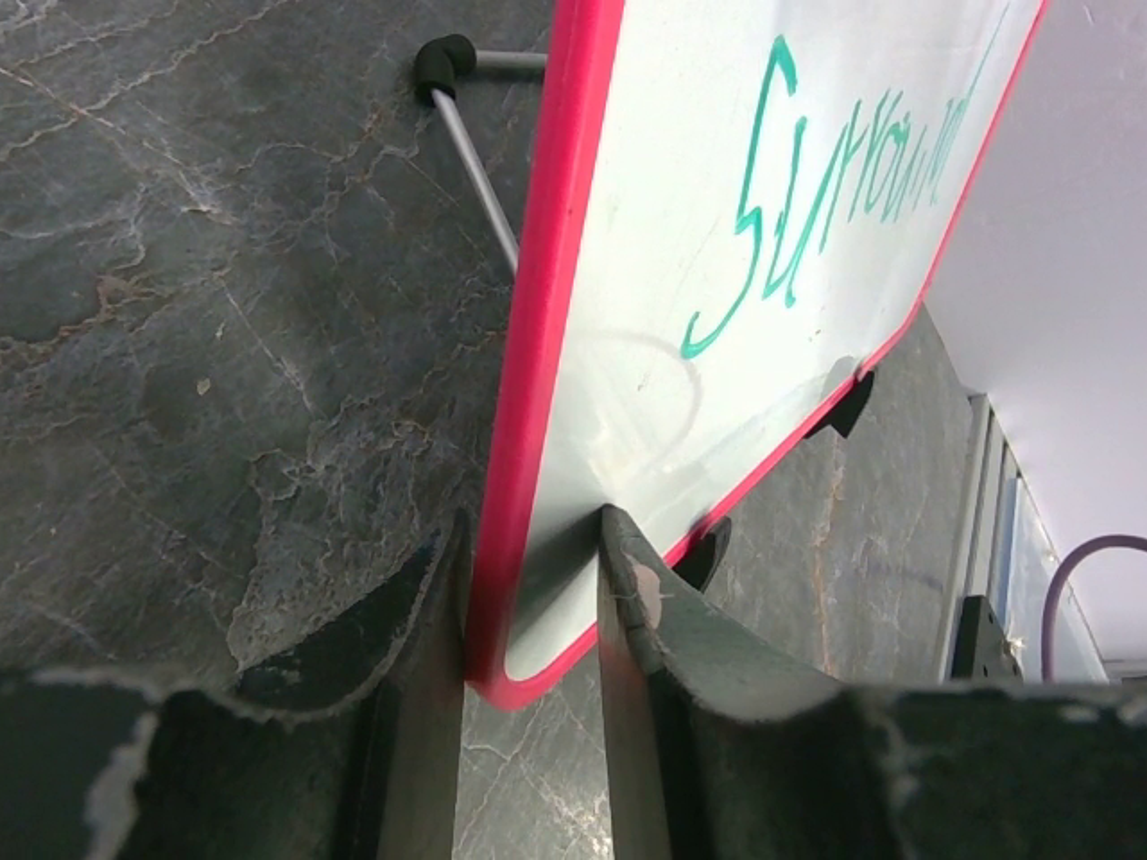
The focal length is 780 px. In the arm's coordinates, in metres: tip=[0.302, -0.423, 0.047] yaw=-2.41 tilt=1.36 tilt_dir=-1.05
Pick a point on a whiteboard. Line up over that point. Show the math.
Whiteboard: at (766, 129)
Where the gripper would land: (532, 529)
Error right in the picture ≈ 0.009 m
Error up in the picture ≈ 0.067 m
Picture right, in the arm's axes = (cos(yaw), sin(yaw)) = (cos(-2.41), sin(-2.41)) = (-0.744, -0.668)
Picture up, in the arm's axes = (-sin(yaw), cos(yaw)) = (0.668, -0.744)
Move = error right × picture right + error up × picture up = 0.009 × (-0.744, -0.668) + 0.067 × (0.668, -0.744) = (0.038, -0.056) m
Target = tip + move = (0.302, -0.423) + (0.038, -0.056) = (0.340, -0.479) m
Distance to move = √(0.038² + (-0.056)²) = 0.068 m
Lined up to begin with (within 0.02 m)? 0.068 ≥ 0.02, so no
